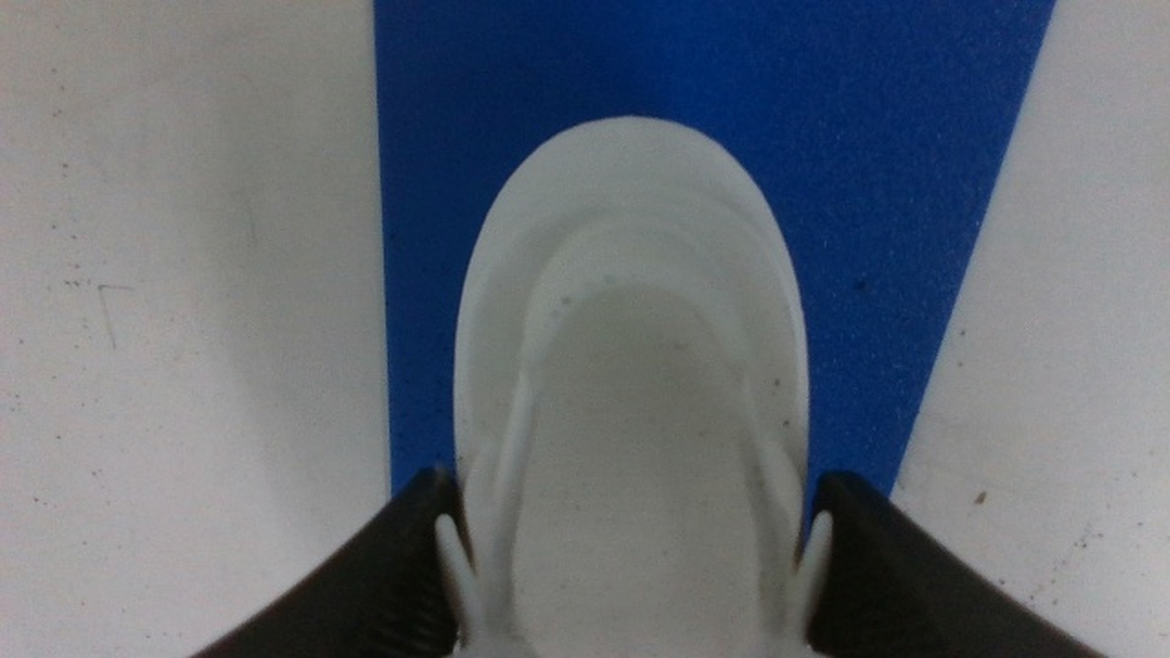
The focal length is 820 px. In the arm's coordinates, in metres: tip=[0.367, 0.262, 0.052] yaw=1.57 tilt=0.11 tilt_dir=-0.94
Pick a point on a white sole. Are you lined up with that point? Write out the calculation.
White sole: at (629, 382)
Spot straight below the gripper: (623, 556)
Gap right in the picture ~ 0.000 m
Gap up in the picture ~ 0.030 m
Picture right, in the arm's axes = (cos(yaw), sin(yaw)) = (cos(1.57), sin(1.57)) = (0.001, 1.000)
Picture up, in the arm's axes = (-sin(yaw), cos(yaw)) = (-1.000, 0.001)
Move = gap right * picture right + gap up * picture up = 0.000 * (0.001, 1.000) + 0.030 * (-1.000, 0.001) = (-0.030, 0.000) m
Target = tip + move = (0.367, 0.262) + (-0.030, 0.000) = (0.337, 0.262) m
Distance to move = sqrt((-0.030)**2 + 0.000**2) = 0.030 m
Lined up (within 0.02 m)? 0.030 >= 0.02, so no
